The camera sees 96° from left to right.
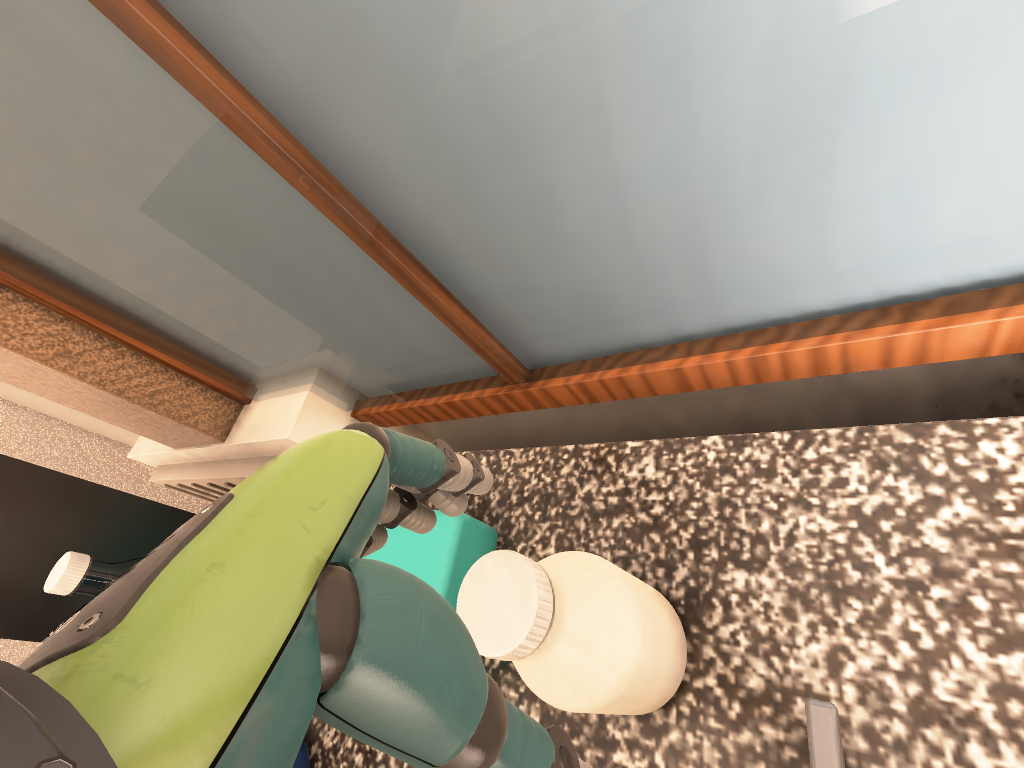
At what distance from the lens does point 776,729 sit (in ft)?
0.939

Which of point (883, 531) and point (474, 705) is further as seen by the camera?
point (883, 531)

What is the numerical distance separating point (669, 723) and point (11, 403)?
5.818 ft

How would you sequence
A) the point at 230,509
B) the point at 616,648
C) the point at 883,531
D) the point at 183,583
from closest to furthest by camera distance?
the point at 183,583 < the point at 230,509 < the point at 616,648 < the point at 883,531

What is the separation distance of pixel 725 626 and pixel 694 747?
0.077 metres

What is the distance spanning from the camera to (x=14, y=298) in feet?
1.921

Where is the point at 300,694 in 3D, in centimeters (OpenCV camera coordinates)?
(-3.3, 4.8, 7.2)

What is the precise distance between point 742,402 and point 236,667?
1.966 feet

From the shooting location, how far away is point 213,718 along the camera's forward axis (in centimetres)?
6.0

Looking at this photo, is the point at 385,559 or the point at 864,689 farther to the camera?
the point at 385,559

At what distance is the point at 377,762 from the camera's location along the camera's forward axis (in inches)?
16.53

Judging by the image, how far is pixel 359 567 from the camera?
93 millimetres

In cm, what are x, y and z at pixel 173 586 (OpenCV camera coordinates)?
(-5.3, 3.2, 7.3)

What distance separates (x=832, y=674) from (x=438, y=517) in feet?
1.011

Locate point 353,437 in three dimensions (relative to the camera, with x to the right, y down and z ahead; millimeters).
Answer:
(-43, 15, 126)

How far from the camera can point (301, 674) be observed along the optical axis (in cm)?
7.3

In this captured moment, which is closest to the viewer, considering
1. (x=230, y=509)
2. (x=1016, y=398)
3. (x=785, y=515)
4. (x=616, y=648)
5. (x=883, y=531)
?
(x=230, y=509)

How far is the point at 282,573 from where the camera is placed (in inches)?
3.16

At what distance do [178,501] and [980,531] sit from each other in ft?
6.321

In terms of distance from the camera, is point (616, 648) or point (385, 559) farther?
point (385, 559)

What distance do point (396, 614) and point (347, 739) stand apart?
0.487 m

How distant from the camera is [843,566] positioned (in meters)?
0.308

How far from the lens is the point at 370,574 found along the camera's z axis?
0.303 feet
